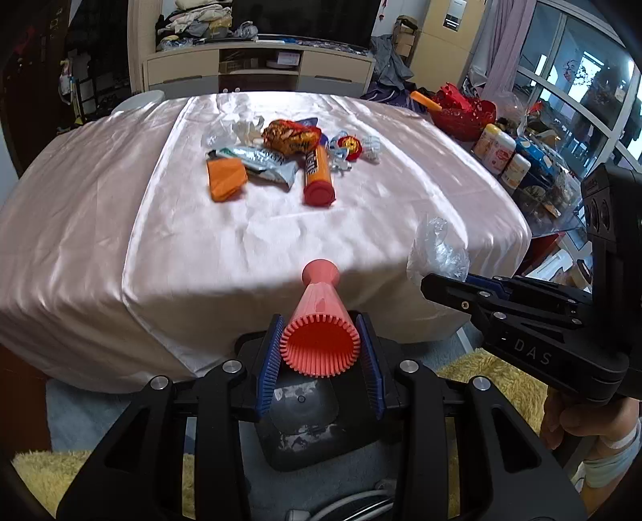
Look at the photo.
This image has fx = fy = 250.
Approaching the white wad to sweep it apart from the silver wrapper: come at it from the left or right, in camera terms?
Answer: Left.
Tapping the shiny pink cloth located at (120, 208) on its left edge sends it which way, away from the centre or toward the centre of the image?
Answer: Toward the centre.
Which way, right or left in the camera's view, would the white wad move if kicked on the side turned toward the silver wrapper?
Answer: Right.
